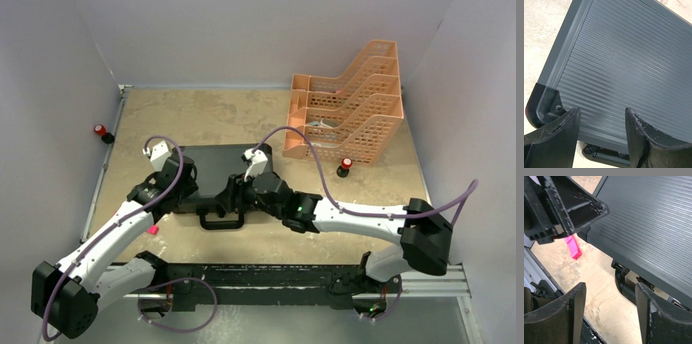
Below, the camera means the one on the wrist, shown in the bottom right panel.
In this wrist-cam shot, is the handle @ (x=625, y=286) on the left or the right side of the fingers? right
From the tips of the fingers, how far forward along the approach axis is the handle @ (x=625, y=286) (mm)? 86
